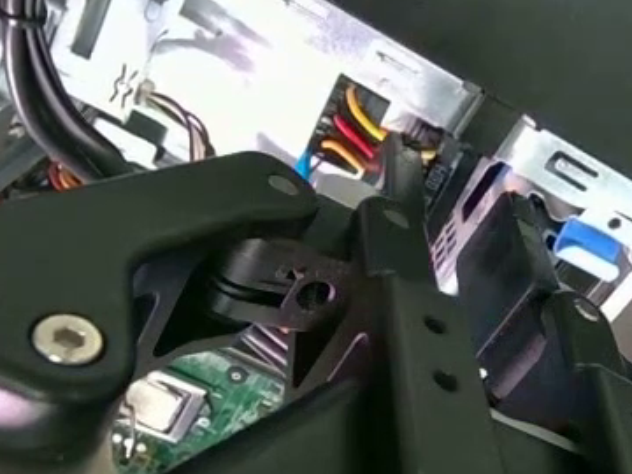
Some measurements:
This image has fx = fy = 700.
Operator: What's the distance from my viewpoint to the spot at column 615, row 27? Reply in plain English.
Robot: The spot at column 615, row 27 sits 13.0 cm from the camera.
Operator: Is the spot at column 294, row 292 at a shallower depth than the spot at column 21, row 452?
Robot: No
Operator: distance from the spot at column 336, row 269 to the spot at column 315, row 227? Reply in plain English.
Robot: The spot at column 336, row 269 and the spot at column 315, row 227 sit about 1.0 cm from each other.
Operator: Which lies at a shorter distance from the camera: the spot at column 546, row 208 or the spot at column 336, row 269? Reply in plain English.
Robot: Between the spot at column 546, row 208 and the spot at column 336, row 269, the one more in the foreground is the spot at column 336, row 269.
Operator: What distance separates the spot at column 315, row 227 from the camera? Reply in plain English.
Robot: From the lens, the spot at column 315, row 227 is about 12.0 cm away.
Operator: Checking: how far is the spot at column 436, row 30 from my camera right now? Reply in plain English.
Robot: The spot at column 436, row 30 is at a depth of 13.6 cm.
